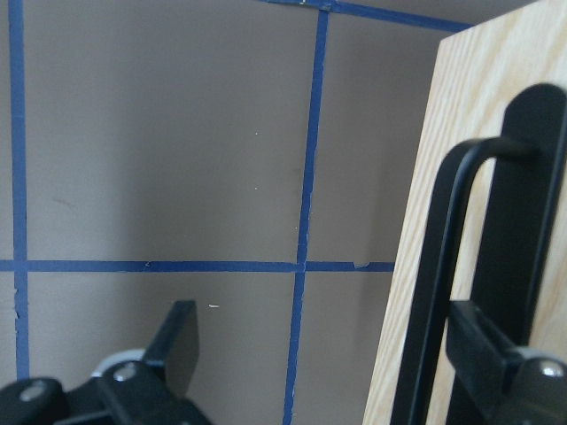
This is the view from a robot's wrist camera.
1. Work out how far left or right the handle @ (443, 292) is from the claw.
40 mm right
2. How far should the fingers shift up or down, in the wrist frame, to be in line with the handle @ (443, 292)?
16 mm up
